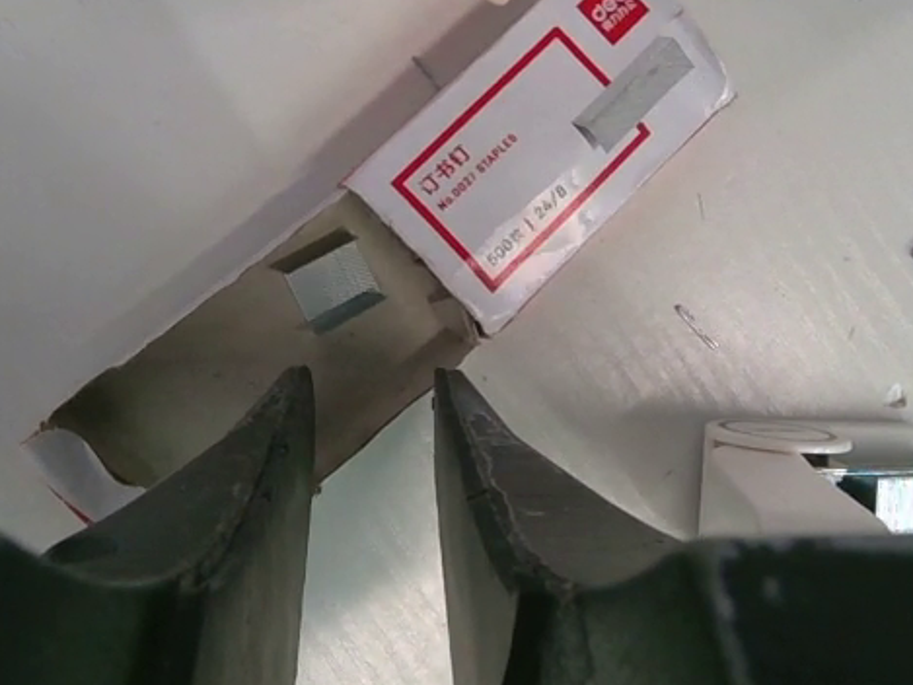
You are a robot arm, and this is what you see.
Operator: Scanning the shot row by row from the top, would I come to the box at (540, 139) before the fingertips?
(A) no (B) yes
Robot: B
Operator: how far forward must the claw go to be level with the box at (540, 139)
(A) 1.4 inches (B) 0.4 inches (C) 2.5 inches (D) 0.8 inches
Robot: A
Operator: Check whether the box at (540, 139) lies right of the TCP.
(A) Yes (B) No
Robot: A
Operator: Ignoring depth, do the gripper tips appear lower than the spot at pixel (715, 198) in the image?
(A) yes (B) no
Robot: A
